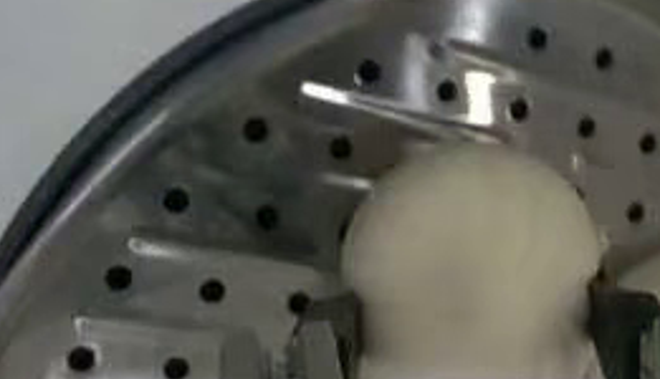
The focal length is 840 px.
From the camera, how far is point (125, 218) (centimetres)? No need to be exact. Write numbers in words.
twenty-two centimetres
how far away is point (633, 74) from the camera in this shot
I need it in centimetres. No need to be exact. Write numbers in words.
twenty-five centimetres
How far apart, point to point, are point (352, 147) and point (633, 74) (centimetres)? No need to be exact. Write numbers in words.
nine centimetres
